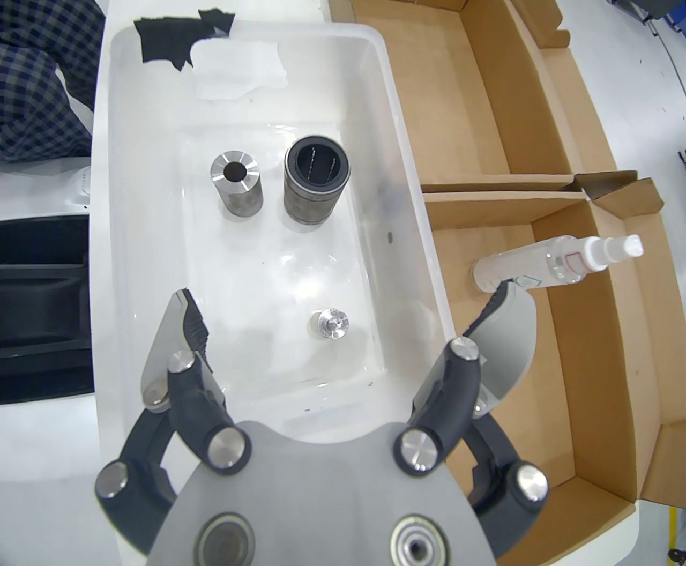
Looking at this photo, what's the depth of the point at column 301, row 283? Roughly 25 centimeters
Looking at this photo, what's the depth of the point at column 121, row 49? Roughly 16 centimeters
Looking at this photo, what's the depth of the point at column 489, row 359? Roughly 8 centimeters
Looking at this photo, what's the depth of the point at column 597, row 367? Roughly 25 centimeters
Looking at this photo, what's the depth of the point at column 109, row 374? Roughly 20 centimeters
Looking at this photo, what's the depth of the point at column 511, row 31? Roughly 28 centimeters
